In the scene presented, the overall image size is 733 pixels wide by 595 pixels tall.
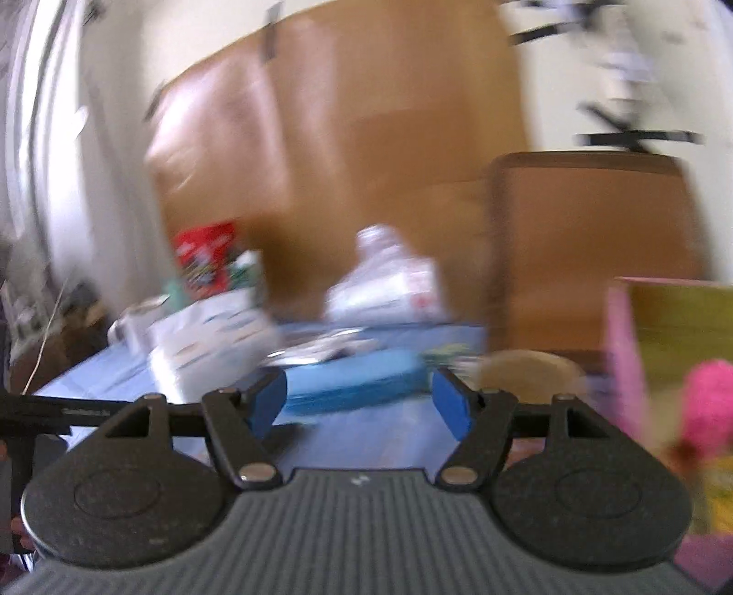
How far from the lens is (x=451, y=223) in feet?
1.44

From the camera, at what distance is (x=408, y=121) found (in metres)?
0.41

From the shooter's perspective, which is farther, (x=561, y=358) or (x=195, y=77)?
(x=195, y=77)

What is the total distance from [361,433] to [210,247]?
0.37 m

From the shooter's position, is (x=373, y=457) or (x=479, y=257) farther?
(x=479, y=257)

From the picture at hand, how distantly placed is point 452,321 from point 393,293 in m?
0.08

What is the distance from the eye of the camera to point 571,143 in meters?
0.35

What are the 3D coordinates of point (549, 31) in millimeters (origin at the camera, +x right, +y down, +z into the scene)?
(246, -345, 290)

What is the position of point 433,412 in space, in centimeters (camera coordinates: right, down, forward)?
(5.6, 8.8, 25.1)

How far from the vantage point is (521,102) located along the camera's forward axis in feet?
1.13

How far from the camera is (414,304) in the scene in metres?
0.40

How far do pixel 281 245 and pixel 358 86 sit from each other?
0.28 metres

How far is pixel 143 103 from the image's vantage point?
61.0cm

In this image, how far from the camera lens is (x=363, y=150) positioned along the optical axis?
449mm

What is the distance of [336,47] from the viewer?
398mm

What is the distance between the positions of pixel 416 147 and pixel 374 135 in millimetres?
61

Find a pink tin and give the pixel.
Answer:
(626, 362)

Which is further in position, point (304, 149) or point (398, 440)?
point (304, 149)
